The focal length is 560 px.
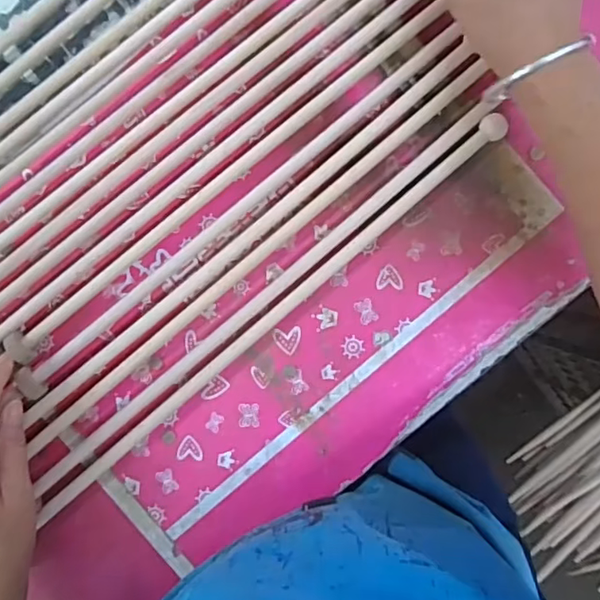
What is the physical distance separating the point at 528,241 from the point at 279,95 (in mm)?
216

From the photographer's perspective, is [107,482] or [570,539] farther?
[570,539]

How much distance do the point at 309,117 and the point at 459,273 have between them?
0.162 m

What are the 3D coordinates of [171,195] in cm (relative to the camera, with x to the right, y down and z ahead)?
(-9.9, -7.9, 41.4)

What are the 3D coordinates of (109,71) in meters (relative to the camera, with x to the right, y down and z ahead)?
(-0.144, -0.171, 0.405)

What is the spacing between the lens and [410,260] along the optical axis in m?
0.435

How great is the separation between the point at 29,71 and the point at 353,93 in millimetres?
243

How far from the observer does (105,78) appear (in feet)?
1.332

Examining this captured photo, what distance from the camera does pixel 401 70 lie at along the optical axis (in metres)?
0.421

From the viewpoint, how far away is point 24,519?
36.9 centimetres

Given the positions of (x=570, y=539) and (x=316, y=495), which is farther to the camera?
(x=570, y=539)

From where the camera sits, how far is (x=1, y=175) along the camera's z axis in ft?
1.317

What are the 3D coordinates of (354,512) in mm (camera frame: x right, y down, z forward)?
(33, 139, 379)

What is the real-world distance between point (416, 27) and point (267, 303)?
230mm

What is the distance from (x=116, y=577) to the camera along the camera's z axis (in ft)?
1.424

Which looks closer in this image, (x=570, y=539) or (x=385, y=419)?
(x=385, y=419)

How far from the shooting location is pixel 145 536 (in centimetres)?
43.3

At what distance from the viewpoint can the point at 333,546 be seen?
0.313 m

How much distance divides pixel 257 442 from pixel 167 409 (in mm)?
74

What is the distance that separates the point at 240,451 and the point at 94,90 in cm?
29.5

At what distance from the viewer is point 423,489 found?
461 mm

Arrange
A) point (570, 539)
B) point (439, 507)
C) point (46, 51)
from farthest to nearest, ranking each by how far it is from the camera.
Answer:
1. point (570, 539)
2. point (439, 507)
3. point (46, 51)

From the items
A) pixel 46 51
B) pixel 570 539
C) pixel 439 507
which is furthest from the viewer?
pixel 570 539
